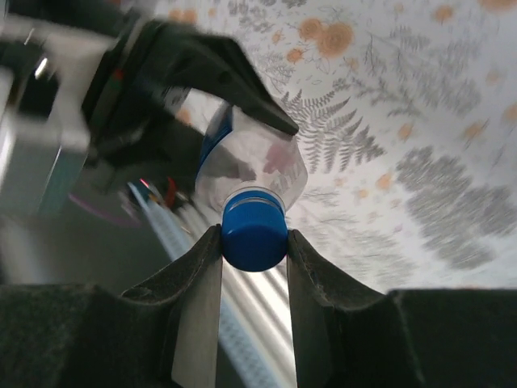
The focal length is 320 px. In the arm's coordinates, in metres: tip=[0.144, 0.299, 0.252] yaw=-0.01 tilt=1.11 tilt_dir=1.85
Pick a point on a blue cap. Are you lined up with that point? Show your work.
Blue cap: pixel (254, 234)
Going straight down, the gripper lands at: (256, 233)
Error right in the image: about 0.007 m
Error up in the image: about -0.002 m
Image right, in the arm's axes = (cos(yaw), sin(yaw)) = (cos(-0.01), sin(-0.01)) = (1.000, -0.010)
Image up, in the arm's axes = (-sin(yaw), cos(yaw)) = (0.010, 1.000)
Move = error right * image right + error up * image up = 0.007 * (1.000, -0.010) + (-0.002) * (0.010, 1.000) = (0.007, -0.002) m
New position = tip + move = (0.144, 0.299) + (0.007, -0.002) = (0.151, 0.297) m
Distance to move = sqrt(0.007^2 + (-0.002)^2) = 0.007 m
Lined up (within 0.02 m)? 0.007 < 0.02, so yes
